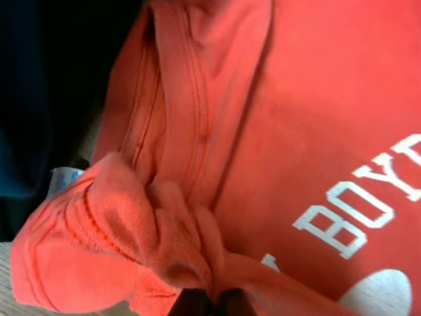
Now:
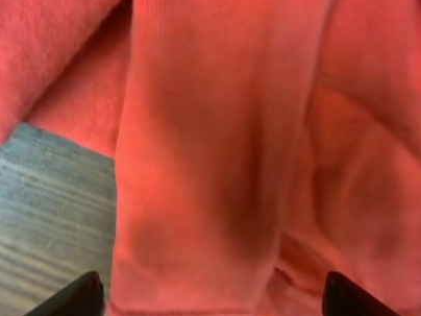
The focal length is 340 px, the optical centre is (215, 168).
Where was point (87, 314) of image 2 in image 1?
on the gripper
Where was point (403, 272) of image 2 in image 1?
out of view
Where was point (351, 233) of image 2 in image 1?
out of view
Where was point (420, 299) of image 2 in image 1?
out of view
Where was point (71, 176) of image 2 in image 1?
[114, 314]
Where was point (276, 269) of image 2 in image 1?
out of view
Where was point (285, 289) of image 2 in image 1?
out of view
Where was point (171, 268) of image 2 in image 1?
out of view
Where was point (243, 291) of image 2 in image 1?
out of view
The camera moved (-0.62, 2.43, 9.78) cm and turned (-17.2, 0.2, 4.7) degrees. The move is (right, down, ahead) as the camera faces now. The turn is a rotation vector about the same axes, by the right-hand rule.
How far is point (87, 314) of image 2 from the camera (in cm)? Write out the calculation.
In image 1: it moves with the camera, so can't triangulate
Depth ≈ 8.3 cm
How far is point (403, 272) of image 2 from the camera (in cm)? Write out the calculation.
In image 1: out of view, so can't triangulate
Depth ≈ 13.3 cm
